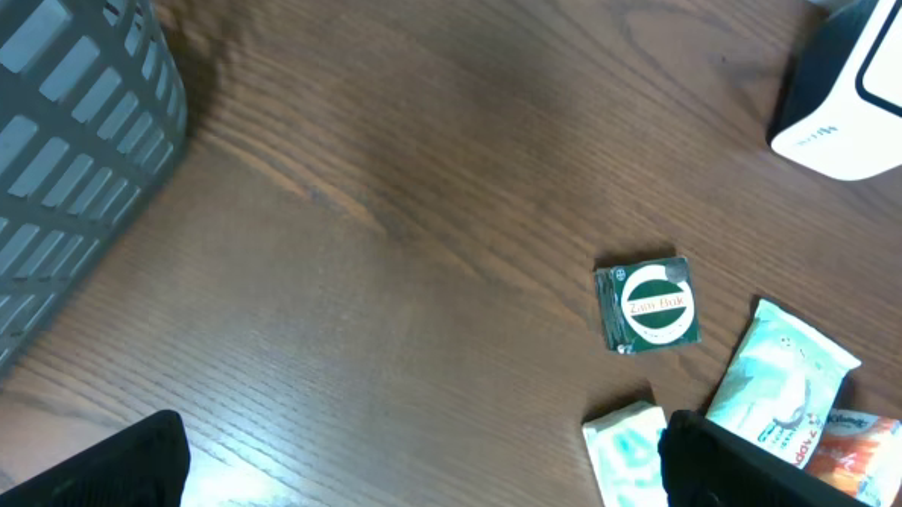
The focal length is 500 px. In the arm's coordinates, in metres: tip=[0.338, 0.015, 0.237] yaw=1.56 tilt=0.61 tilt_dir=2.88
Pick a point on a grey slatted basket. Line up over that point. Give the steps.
Grey slatted basket: pixel (59, 96)
Spot straight below the gripper: (353, 362)
Offset right in the picture ≈ -0.119 m
Offset up in the picture ≈ 0.106 m
Picture right, in the arm's axes = (cos(yaw), sin(yaw)) = (cos(1.56), sin(1.56)) = (0.011, 1.000)
Picture up, in the arm's axes = (-sin(yaw), cos(yaw)) = (-1.000, 0.011)
Move = offset right * picture right + offset up * picture up = -0.119 * (0.011, 1.000) + 0.106 * (-1.000, 0.011) = (-0.107, -0.118) m
Goal = tip + move = (0.338, 0.015) + (-0.107, -0.118) = (0.231, -0.103) m
Distance to move = sqrt((-0.107)^2 + (-0.118)^2) = 0.159 m
Lined up to begin with (within 0.02 m)? 0.159 >= 0.02, so no
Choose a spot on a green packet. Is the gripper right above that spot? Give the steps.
Green packet: pixel (647, 301)
Spot straight below the gripper: (353, 362)
Offset right in the picture ≈ 0.202 m
Offset up in the picture ≈ 0.045 m
Picture right, in the arm's axes = (cos(yaw), sin(yaw)) = (cos(1.56), sin(1.56)) = (0.011, 1.000)
Picture up, in the arm's axes = (-sin(yaw), cos(yaw)) = (-1.000, 0.011)
Move = offset right * picture right + offset up * picture up = 0.202 * (0.011, 1.000) + 0.045 * (-1.000, 0.011) = (-0.043, 0.202) m
Goal = tip + move = (0.338, 0.015) + (-0.043, 0.202) = (0.295, 0.217) m
Distance to move = sqrt((-0.043)^2 + 0.202^2) = 0.207 m
Lined up (within 0.02 m)? 0.207 >= 0.02, so no
